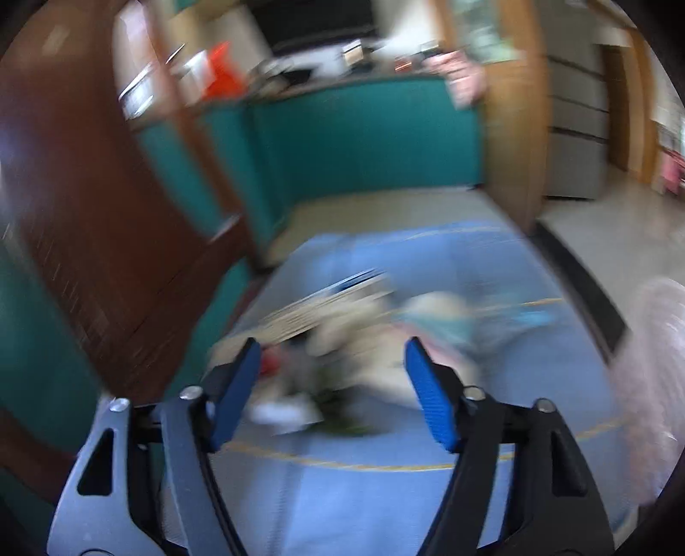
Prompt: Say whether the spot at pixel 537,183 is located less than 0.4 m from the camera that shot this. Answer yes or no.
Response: no

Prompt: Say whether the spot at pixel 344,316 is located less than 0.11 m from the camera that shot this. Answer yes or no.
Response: no

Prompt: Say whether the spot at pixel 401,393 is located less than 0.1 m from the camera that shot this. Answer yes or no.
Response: no

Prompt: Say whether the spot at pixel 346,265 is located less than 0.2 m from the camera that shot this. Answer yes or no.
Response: no

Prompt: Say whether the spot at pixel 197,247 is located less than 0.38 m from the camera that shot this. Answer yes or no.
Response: yes

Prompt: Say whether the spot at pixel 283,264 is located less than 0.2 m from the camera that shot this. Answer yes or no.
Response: no

